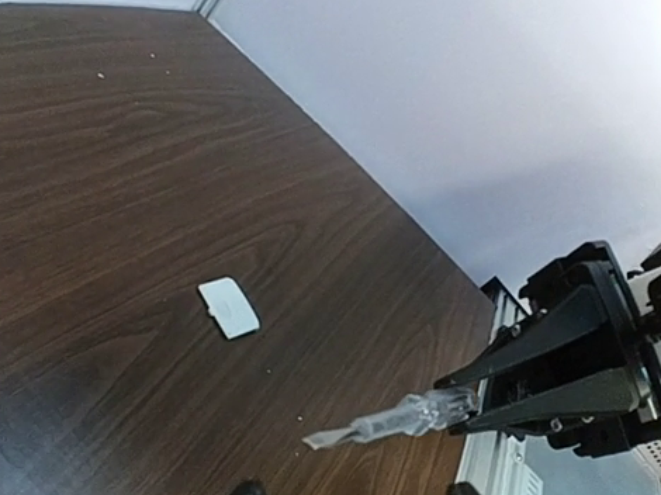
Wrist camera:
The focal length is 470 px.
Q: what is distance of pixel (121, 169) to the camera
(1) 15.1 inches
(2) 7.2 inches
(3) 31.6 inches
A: (1) 15.1 inches
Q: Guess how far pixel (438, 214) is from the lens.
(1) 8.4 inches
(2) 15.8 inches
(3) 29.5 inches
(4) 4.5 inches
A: (3) 29.5 inches
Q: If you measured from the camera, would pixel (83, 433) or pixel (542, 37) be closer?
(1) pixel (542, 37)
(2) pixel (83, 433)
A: (2) pixel (83, 433)
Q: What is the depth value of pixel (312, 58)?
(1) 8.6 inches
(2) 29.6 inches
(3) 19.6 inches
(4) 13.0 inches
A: (2) 29.6 inches
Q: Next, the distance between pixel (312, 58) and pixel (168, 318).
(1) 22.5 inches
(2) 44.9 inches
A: (1) 22.5 inches
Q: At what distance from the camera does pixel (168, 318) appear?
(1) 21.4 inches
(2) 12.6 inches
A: (2) 12.6 inches
